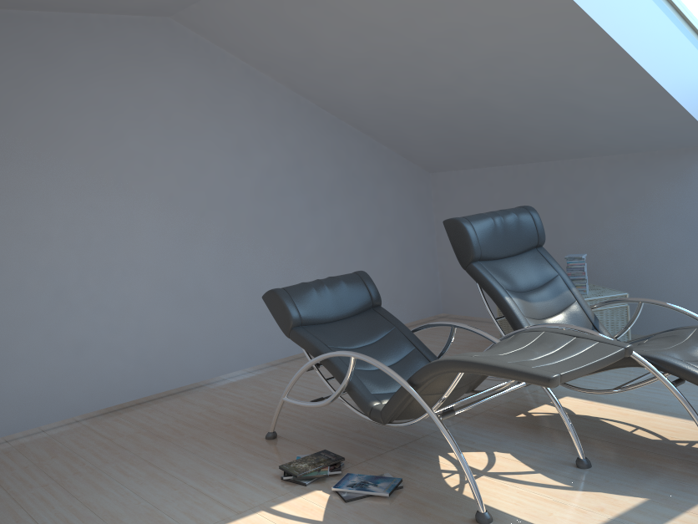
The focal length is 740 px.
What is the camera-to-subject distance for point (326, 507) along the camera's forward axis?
11.7 ft

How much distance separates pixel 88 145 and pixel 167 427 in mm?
2123

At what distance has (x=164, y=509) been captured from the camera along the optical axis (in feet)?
12.2

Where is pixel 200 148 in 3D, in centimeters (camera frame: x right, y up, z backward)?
(-120, 92, -596)

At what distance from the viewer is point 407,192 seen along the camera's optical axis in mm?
7419

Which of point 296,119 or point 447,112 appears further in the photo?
point 296,119

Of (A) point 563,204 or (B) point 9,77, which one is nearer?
(B) point 9,77

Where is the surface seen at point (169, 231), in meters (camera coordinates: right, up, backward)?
(-1.41, 0.24, -5.81)

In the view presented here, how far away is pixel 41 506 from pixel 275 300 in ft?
5.55

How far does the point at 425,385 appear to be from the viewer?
354cm

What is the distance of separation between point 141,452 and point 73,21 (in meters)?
3.09

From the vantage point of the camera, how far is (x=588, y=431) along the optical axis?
13.8 ft

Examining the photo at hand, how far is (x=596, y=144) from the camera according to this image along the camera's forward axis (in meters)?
5.93

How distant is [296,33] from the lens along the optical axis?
5.46m

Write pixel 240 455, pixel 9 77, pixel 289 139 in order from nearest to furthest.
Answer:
pixel 240 455
pixel 9 77
pixel 289 139

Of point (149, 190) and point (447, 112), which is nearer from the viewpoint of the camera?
point (149, 190)

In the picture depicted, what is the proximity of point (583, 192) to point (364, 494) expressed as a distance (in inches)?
145

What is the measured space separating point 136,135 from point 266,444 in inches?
103

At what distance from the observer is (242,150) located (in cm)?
621

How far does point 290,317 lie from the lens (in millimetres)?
4298

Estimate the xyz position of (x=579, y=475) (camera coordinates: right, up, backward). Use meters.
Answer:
(1.13, -1.05, -3.65)

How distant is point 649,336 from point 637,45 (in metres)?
1.79

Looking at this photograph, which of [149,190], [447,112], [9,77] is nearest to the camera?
[9,77]
